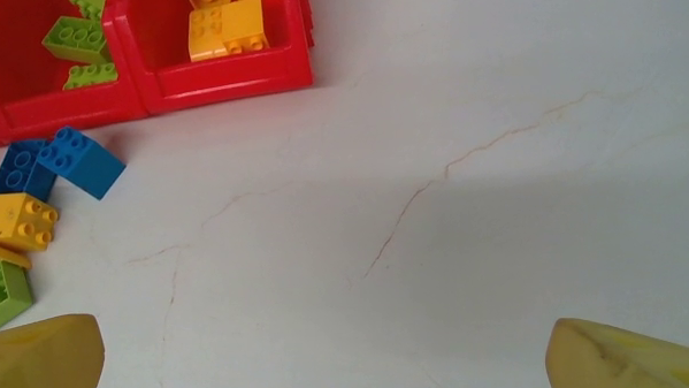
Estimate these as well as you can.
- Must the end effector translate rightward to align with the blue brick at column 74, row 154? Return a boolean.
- false
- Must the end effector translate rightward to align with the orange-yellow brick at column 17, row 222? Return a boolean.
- false
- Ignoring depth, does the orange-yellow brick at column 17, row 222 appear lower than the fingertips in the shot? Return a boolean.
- false
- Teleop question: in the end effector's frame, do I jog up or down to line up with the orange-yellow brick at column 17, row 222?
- down
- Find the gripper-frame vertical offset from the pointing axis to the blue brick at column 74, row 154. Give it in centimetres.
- down by 5.0 cm
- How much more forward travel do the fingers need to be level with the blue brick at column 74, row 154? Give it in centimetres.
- 20.6 cm
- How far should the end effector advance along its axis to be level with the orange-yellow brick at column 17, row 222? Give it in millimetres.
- 181 mm
